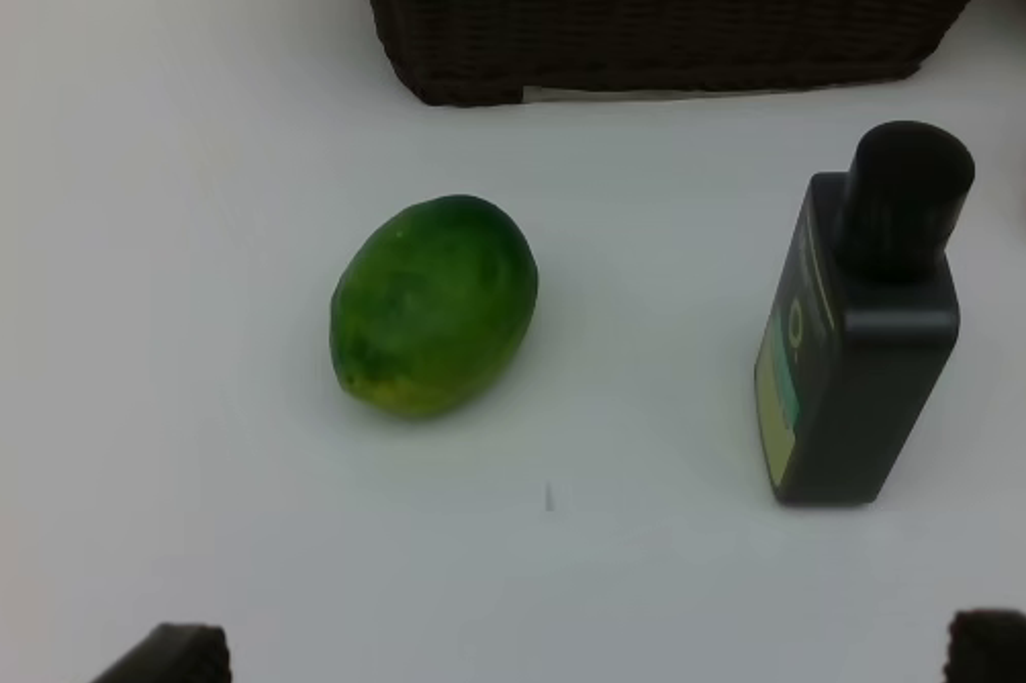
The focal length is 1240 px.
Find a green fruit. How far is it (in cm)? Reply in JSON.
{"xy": [434, 303], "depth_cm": 39.2}
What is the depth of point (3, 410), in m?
0.432
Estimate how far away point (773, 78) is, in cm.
53.8
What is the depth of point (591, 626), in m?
0.400
